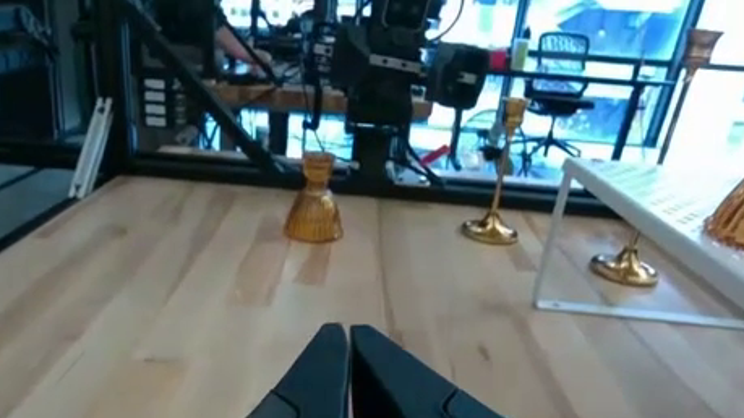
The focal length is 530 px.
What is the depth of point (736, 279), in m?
0.235
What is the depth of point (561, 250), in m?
0.610
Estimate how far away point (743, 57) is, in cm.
313.3
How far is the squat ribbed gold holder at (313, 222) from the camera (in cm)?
58.4
